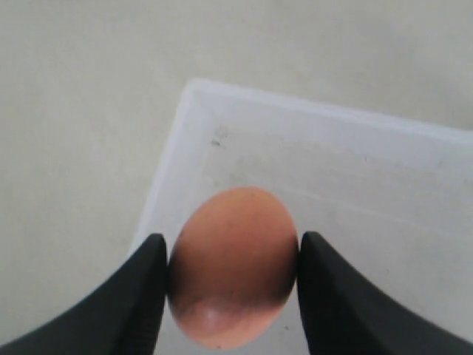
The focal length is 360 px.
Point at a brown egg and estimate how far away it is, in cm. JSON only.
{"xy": [233, 262], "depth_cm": 10.3}
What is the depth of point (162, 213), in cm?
29.9
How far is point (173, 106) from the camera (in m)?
0.325
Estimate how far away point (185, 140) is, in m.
0.313
